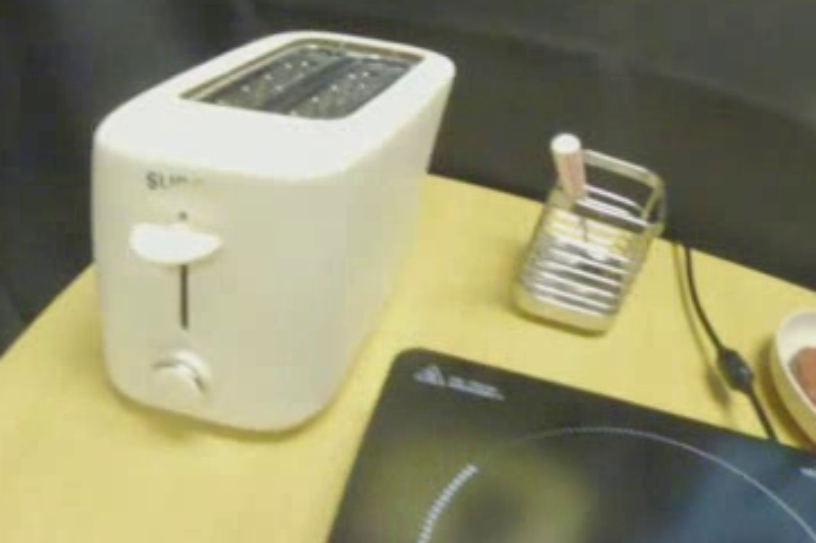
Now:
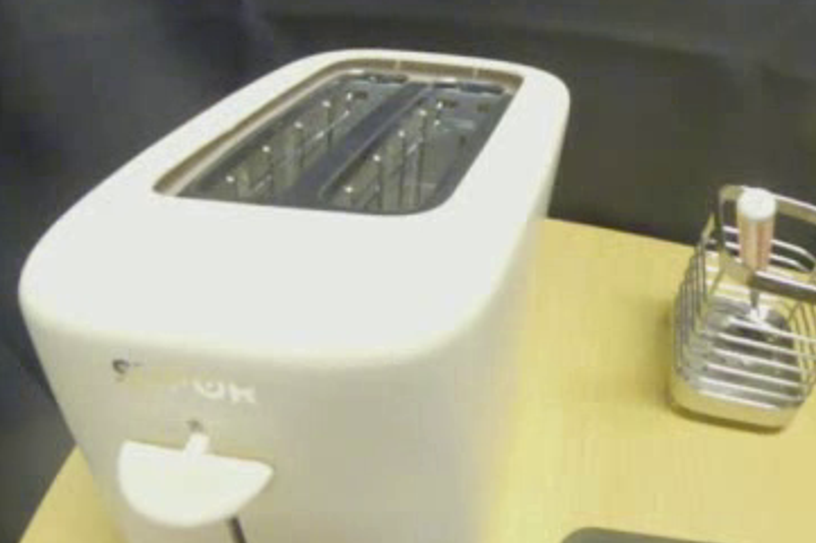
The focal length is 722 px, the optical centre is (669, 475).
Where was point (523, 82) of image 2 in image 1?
[423, 60]
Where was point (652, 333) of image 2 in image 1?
[506, 262]
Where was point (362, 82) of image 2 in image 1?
[315, 54]
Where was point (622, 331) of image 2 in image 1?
[484, 260]
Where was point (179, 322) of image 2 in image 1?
[193, 156]
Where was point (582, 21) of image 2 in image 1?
[488, 23]
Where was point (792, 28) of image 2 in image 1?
[654, 35]
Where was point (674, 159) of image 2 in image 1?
[550, 136]
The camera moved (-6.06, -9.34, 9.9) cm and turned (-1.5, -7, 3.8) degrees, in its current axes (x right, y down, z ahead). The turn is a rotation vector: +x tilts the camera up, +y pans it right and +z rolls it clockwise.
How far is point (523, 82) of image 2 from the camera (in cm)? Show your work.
Same point in image 1: (423, 60)
Lens distortion: too large to triangulate
Estimated depth ~ 24.6 cm
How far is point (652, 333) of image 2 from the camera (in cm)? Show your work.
Same point in image 1: (506, 262)
Lens distortion: too large to triangulate
Estimated depth ~ 42.6 cm
